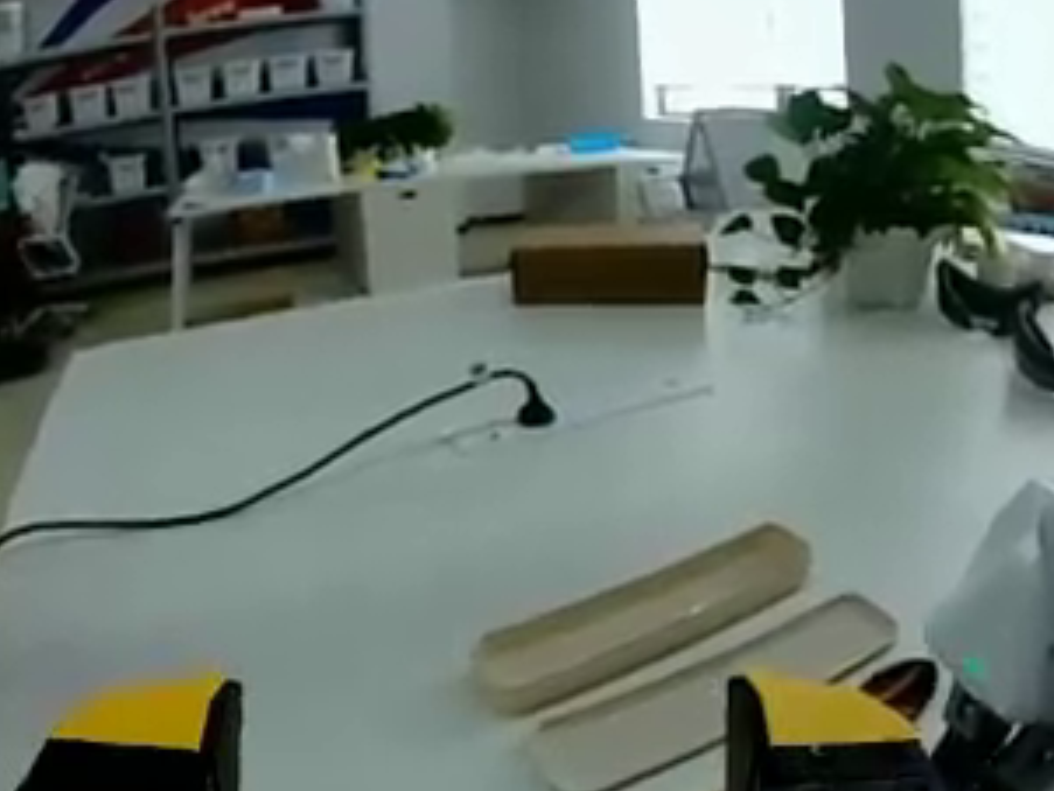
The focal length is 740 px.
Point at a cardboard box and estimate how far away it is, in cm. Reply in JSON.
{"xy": [572, 264], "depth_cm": 112.5}
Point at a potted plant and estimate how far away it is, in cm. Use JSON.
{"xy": [898, 180], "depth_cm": 97.1}
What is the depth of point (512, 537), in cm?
55.4
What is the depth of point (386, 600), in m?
0.484
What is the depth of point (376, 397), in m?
0.831
